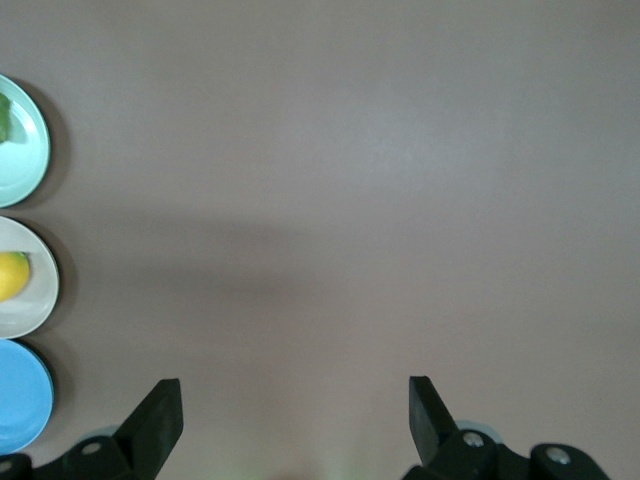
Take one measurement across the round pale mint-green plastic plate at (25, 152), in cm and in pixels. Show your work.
Actual size ≈ 14.9 cm
Opposite edges: (25, 92), (25, 197)
Size in the image = 197 - 92 = 105 px
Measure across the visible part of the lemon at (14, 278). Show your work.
Actual size ≈ 6.5 cm
Opposite edges: (14, 295), (15, 252)
Size in the image = sqrt((15 - 14)^2 + (295 - 252)^2) = 43 px
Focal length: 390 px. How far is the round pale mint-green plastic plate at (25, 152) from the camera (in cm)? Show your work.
Distance from the camera = focal length * actual size / size in the image = 390 * 14.9 / 105 = 55.3 cm
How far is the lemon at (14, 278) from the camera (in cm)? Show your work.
Distance from the camera = focal length * actual size / size in the image = 390 * 6.5 / 43 = 59.0 cm
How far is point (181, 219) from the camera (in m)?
0.596
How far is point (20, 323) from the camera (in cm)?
60.3
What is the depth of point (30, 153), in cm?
56.3
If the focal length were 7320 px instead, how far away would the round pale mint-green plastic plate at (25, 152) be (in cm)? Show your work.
Distance from the camera = focal length * actual size / size in the image = 7320 * 14.9 / 105 = 1038.7 cm
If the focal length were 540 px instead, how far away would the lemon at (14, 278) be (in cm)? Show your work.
Distance from the camera = focal length * actual size / size in the image = 540 * 6.5 / 43 = 81.6 cm
